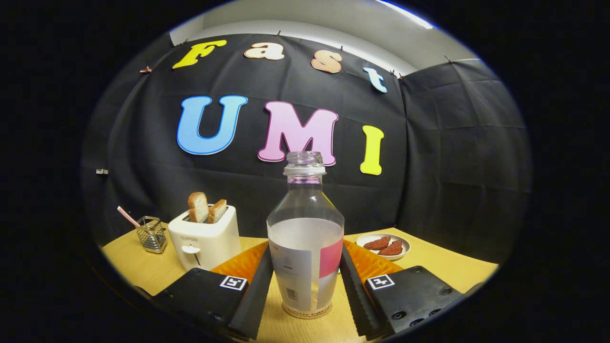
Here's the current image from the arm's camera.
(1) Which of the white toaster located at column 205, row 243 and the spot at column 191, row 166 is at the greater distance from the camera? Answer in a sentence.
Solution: Looking at the white toaster located at column 205, row 243 and the spot at column 191, row 166, the one further back is the spot at column 191, row 166.
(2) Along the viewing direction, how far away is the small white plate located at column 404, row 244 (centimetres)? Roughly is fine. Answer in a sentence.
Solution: Relative to the camera, the small white plate located at column 404, row 244 sits at a depth of 42 centimetres.
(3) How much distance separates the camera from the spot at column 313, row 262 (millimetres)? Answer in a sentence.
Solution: The spot at column 313, row 262 has a depth from the camera of 94 millimetres.
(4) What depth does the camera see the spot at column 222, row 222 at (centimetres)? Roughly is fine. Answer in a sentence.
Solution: The spot at column 222, row 222 has a depth from the camera of 27 centimetres.
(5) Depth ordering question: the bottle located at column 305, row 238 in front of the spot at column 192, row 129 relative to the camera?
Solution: yes
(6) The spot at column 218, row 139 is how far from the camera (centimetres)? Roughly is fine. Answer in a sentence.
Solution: The z-distance from the camera to the spot at column 218, row 139 is 51 centimetres.
